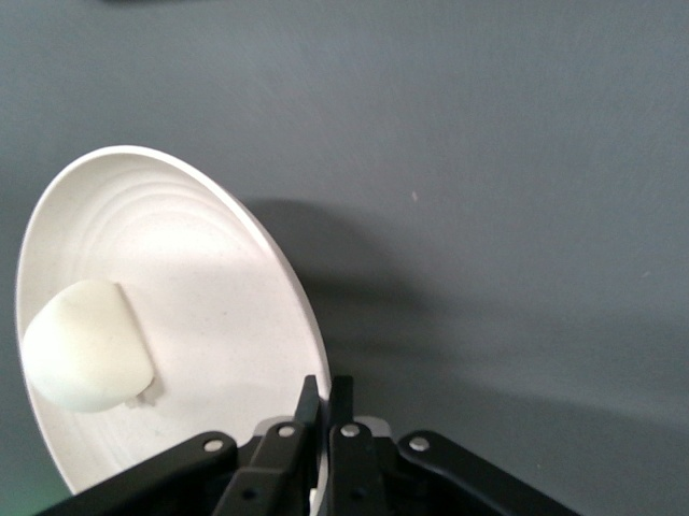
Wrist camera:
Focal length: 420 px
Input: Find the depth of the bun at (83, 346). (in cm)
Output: About 20.4 cm from the camera.
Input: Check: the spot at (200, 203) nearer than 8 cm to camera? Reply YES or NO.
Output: NO
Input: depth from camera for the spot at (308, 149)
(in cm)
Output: Roughly 22.2 cm.
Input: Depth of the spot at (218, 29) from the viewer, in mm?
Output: Close to 226 mm.
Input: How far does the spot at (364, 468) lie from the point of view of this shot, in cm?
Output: The camera is 9.5 cm from the spot at (364, 468).
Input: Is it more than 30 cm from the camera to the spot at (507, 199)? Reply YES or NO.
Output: NO
